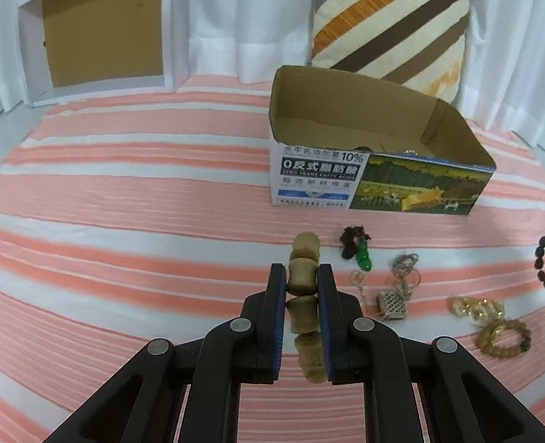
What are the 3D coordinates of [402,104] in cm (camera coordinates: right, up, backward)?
(21.5, 19.6, -38.6)

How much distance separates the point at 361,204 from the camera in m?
0.293

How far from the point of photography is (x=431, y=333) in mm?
201

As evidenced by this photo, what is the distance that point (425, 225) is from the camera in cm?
29.2

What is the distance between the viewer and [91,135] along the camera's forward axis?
375 millimetres

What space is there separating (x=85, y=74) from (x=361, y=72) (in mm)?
706

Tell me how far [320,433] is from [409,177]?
25.6 cm

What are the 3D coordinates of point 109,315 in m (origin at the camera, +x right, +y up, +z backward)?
(-0.144, -0.083, -0.195)

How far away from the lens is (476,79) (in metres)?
0.490

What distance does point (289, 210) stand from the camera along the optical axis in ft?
0.964

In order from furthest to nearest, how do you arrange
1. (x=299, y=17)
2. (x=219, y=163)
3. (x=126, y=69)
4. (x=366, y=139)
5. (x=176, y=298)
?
(x=126, y=69) > (x=299, y=17) > (x=366, y=139) > (x=219, y=163) > (x=176, y=298)

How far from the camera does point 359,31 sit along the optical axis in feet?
1.397

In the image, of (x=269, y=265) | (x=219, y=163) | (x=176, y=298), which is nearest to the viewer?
(x=176, y=298)

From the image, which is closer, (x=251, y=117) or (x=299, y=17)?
(x=251, y=117)

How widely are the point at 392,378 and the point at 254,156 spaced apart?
0.332m

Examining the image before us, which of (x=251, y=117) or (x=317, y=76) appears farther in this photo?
(x=251, y=117)

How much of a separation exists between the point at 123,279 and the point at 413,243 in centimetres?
30.0

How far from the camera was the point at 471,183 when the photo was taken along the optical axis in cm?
26.2

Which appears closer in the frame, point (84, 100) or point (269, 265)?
point (269, 265)

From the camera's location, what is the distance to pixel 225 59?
1.767 feet

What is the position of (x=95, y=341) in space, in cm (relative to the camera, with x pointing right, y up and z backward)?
(-15.1, -10.3, -17.6)

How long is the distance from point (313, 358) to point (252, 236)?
0.556 feet

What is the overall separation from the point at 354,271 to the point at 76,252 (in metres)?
0.286
